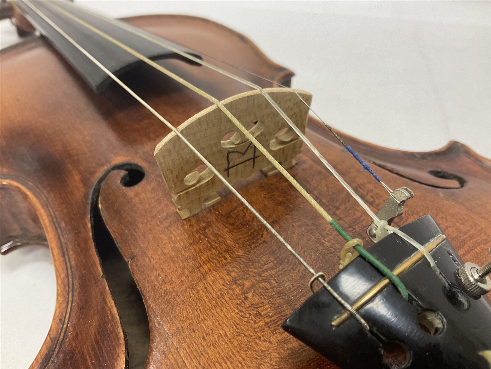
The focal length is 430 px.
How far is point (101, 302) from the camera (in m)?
0.11
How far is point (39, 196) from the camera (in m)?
0.13
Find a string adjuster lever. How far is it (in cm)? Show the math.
Pixel: (390, 212)
Endpoints: (370, 239), (407, 187)
Span in the image = sqrt((407 - 370)**2 + (239 - 187)**2) = 64 px
Real span ~ 1.3 cm
Distance = focal length * real span / span in the image = 430 * 1.3 / 64 = 8.7 cm
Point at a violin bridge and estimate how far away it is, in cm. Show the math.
Pixel: (230, 145)
Endpoints: (166, 184), (310, 98)
Span in the image = sqrt((310 - 166)**2 + (184 - 98)**2) = 168 px
Real span ~ 4.3 cm
Distance = focal length * real span / span in the image = 430 * 4.3 / 168 = 11.0 cm
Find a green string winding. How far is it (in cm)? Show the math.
Pixel: (373, 261)
Endpoints: (331, 221), (408, 295)
Span in the image = sqrt((408 - 331)**2 + (295 - 221)**2) = 107 px
Real span ~ 1.9 cm
Distance = focal length * real span / span in the image = 430 * 1.9 / 107 = 7.6 cm
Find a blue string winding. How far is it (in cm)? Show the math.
Pixel: (362, 163)
Endpoints: (345, 145), (380, 181)
Span in the image = sqrt((380 - 345)**2 + (181 - 145)**2) = 50 px
Real span ~ 1.2 cm
Distance = focal length * real span / span in the image = 430 * 1.2 / 50 = 10.3 cm
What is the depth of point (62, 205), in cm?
13.0
